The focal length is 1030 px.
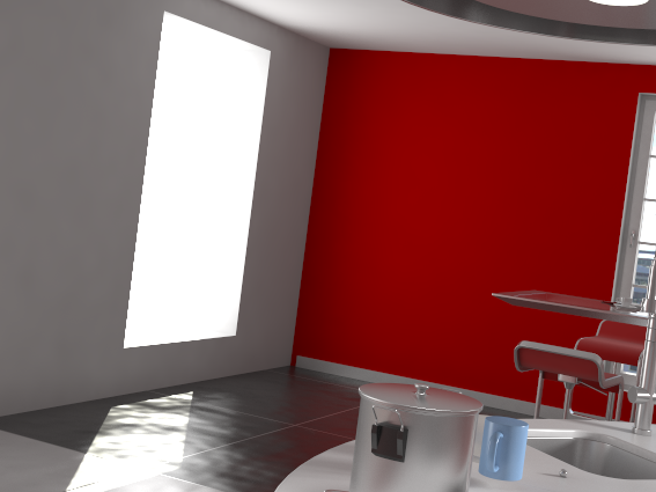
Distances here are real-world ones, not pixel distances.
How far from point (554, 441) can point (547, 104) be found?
5.32 meters

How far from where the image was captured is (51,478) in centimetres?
456

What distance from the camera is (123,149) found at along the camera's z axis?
6.17 metres

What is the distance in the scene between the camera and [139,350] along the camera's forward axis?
21.6 ft

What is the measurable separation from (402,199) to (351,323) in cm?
107

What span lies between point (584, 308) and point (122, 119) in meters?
2.92

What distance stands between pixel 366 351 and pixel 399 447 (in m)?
6.67

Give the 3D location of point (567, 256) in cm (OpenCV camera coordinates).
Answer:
(173, 8, 738)

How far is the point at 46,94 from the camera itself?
5.55 metres

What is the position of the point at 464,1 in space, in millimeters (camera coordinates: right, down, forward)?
(203, -363, 1517)

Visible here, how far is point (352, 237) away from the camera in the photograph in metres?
8.17

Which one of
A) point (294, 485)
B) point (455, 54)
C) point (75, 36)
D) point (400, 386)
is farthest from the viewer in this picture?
point (455, 54)

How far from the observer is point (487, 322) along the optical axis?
7644mm

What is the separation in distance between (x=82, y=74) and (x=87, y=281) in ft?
3.93

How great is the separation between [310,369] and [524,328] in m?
1.81

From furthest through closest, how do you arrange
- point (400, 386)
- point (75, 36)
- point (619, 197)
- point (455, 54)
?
1. point (455, 54)
2. point (619, 197)
3. point (75, 36)
4. point (400, 386)

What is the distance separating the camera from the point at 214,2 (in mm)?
6799

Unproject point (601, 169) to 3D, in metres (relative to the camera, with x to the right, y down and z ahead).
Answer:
(1.95, -0.55, 7.28)

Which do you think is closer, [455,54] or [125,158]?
[125,158]

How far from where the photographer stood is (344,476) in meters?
1.81

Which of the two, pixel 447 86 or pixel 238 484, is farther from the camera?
pixel 447 86

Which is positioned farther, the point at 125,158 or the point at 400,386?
the point at 125,158

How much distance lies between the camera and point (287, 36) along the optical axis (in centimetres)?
768
